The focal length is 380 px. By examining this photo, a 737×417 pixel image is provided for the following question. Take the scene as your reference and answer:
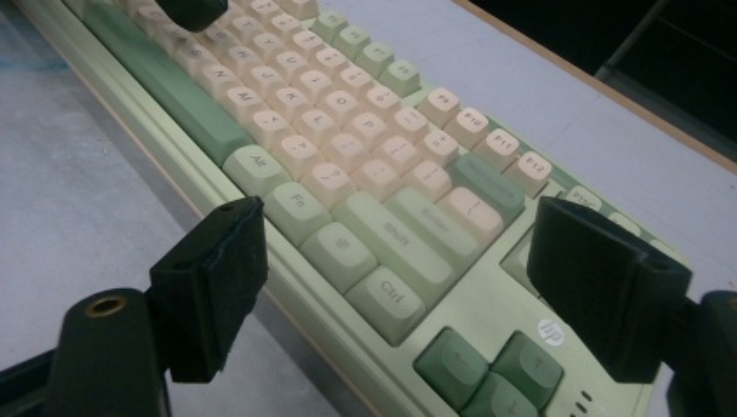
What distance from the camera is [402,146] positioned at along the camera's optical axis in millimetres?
172

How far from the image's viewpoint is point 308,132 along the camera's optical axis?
166mm

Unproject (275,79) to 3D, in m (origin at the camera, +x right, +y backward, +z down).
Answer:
(-0.044, -0.181, -0.062)

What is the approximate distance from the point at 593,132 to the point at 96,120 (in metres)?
0.340

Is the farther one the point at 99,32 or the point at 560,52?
the point at 560,52

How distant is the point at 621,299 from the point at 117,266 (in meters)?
0.150

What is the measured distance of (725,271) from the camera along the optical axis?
0.236 m

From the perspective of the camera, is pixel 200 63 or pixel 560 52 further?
pixel 560 52

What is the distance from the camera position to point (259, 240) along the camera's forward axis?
91 mm

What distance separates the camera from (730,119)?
125.0 centimetres

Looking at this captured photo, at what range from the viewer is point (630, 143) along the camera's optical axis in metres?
0.315

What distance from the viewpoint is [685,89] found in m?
1.293

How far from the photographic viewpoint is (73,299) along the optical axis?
12.2cm

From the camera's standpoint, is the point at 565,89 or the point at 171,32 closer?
the point at 171,32

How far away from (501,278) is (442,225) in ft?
0.101

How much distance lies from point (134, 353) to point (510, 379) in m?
0.107

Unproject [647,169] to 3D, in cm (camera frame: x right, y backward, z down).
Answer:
(22.0, -29.4, -3.1)
